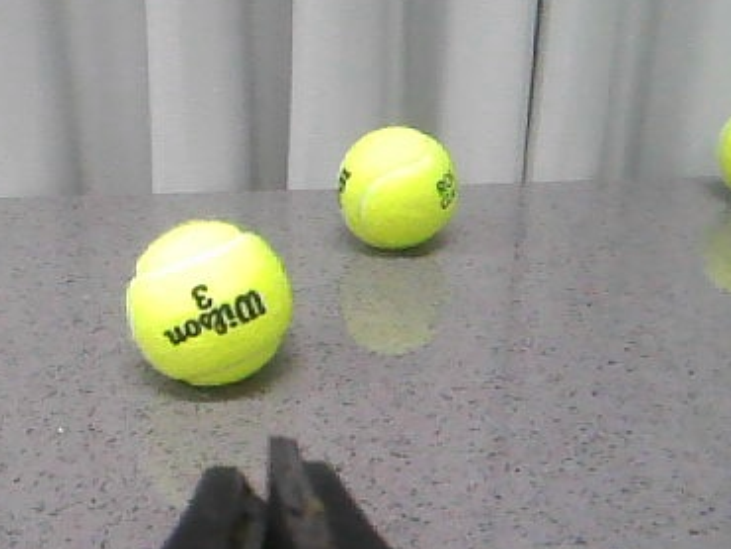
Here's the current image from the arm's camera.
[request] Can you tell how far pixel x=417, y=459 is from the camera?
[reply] Roughly 14.4 inches.
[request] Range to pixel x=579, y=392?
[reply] That's 16.3 inches.
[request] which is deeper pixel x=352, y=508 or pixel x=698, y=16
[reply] I think pixel x=698, y=16.
